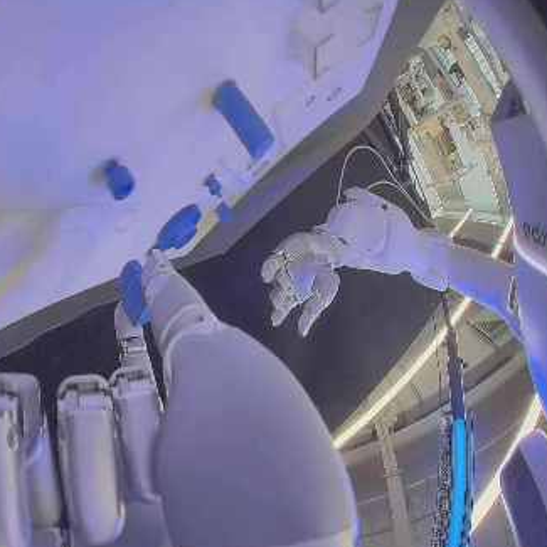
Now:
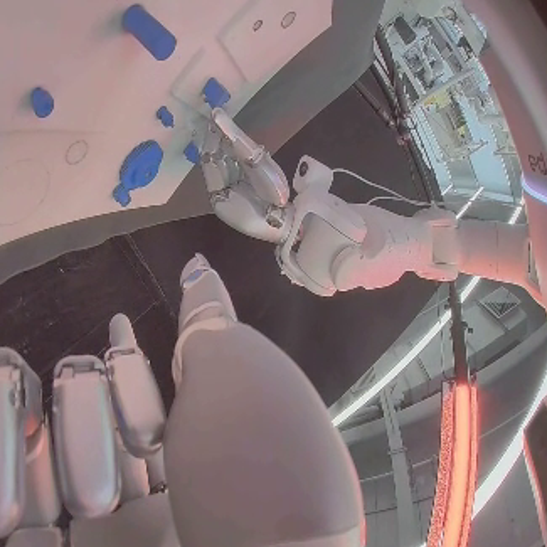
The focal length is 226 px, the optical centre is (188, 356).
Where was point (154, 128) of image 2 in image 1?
[198, 193]
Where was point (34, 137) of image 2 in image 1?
[90, 207]
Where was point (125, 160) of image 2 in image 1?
[166, 224]
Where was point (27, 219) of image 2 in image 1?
[65, 286]
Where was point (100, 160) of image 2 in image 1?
[144, 226]
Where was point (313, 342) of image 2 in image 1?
[313, 375]
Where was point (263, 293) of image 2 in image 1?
[266, 330]
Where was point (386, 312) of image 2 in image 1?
[382, 343]
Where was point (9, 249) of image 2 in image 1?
[40, 314]
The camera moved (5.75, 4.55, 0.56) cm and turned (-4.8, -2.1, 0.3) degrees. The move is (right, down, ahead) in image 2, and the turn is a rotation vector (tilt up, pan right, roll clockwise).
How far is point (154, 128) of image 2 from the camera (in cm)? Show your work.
Same point in image 1: (198, 193)
Lens distortion: too large to triangulate
Depth by eye: about 20.9 cm
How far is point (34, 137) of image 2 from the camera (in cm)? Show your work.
Same point in image 1: (90, 207)
Lens distortion: too large to triangulate
Depth by eye: about 11.7 cm
